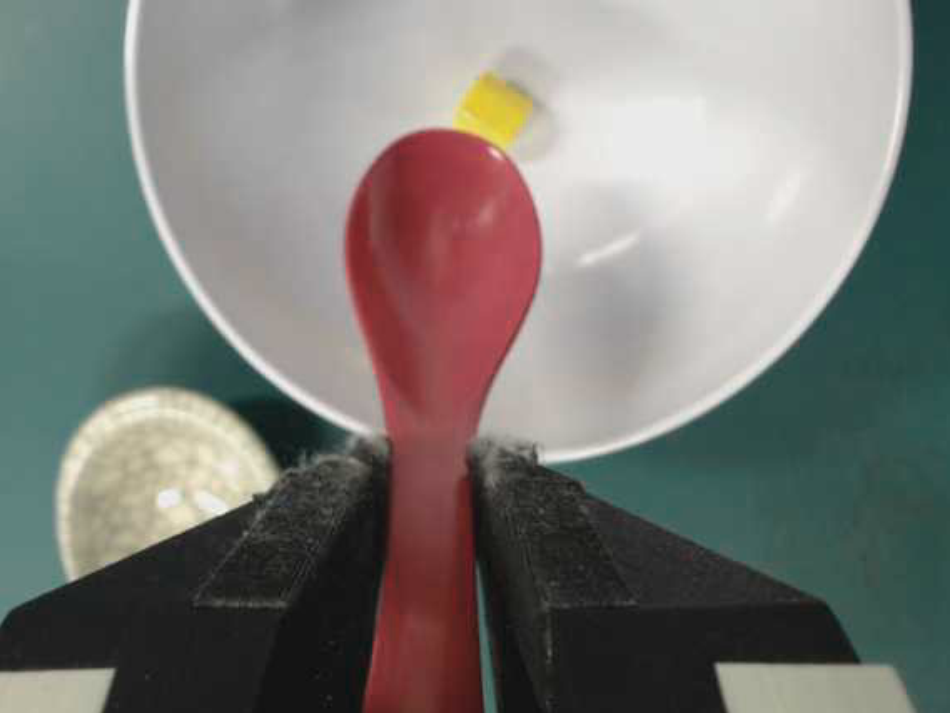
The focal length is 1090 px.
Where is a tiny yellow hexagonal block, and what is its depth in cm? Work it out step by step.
Pixel: (495, 109)
Endpoints: (465, 95), (526, 126)
Size in pixels = √((526 - 465)² + (126 - 95)²) = 68 px
Actual size ≈ 1.6 cm
Depth = focal length · actual size / size in pixels = 1090 · 1.6 / 68 = 25.6 cm
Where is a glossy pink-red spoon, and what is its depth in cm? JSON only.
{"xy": [439, 301], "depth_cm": 17.2}
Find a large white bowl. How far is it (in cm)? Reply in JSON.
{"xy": [720, 251], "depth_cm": 24.0}
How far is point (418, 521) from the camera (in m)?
0.138
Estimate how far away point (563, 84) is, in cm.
25.9
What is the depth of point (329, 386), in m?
0.236
